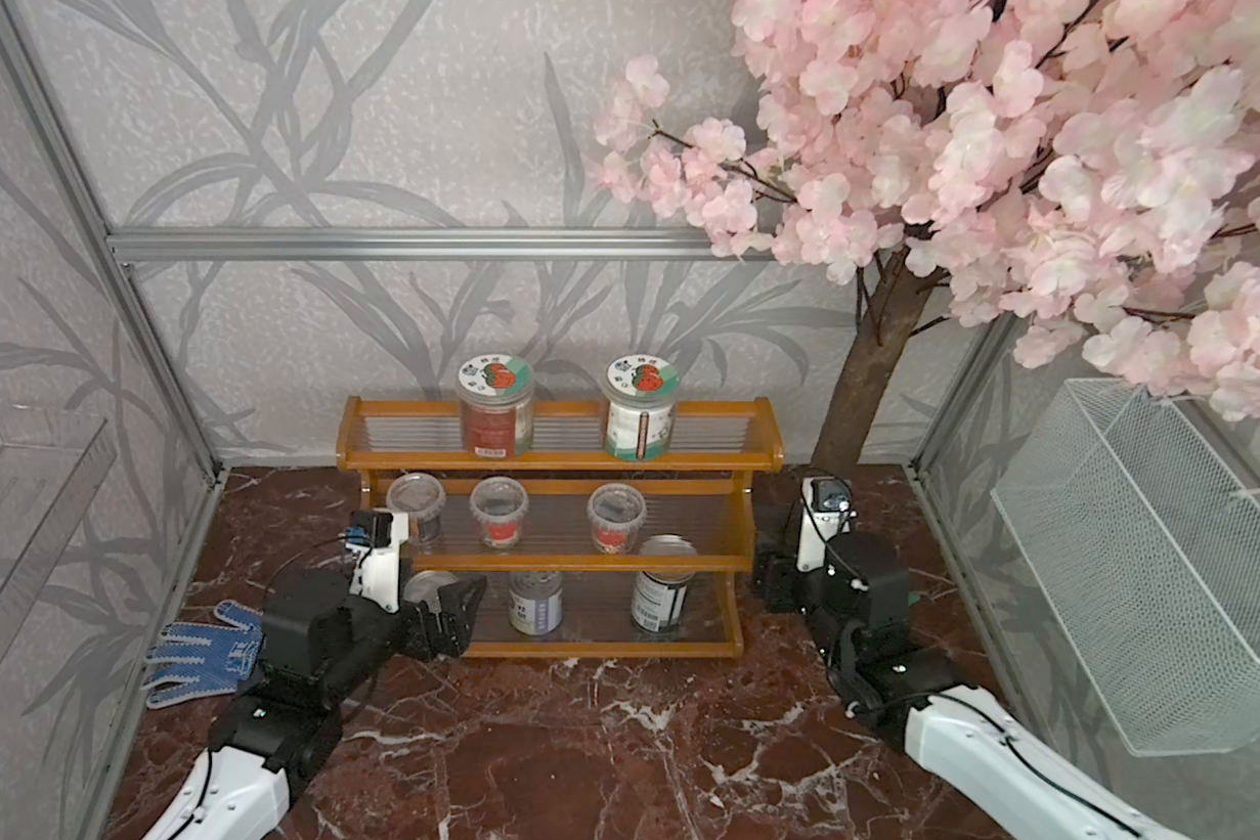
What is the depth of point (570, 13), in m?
0.79
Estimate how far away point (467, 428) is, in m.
0.81
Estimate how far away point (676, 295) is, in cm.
104.9
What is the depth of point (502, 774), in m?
0.91
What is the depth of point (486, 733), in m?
0.94
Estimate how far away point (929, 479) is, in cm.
126.8
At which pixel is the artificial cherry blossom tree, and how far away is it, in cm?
(1229, 146), 59.9 cm
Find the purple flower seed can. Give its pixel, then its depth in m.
(536, 602), 0.957 m
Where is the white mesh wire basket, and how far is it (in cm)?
(1191, 604), 63.0 cm
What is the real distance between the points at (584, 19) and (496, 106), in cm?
13.0
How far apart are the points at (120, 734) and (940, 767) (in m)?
0.95
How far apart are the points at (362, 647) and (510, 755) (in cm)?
33.8
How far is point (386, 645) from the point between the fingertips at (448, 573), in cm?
12.6
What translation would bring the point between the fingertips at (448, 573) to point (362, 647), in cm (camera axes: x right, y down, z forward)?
-6.2, 5.7, -12.0
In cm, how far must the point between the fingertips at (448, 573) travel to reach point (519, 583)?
19.7
